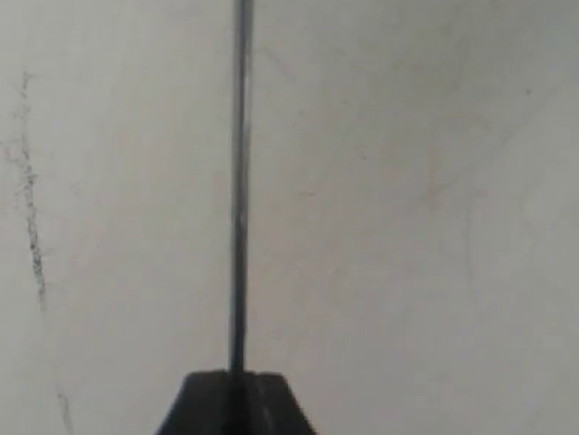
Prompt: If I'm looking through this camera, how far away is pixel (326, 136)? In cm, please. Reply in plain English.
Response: It's roughly 18.1 cm from the lens.

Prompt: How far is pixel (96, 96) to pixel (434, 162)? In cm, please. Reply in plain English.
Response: Roughly 8.6 cm.

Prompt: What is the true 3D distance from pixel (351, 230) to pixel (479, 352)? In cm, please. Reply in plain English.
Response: 4.4 cm

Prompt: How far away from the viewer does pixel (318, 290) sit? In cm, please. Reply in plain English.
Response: It's 19.0 cm away.

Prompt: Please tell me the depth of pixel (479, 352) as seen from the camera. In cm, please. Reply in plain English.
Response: About 18.8 cm.

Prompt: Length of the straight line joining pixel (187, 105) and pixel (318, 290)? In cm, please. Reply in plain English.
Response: I'd say 5.8 cm.

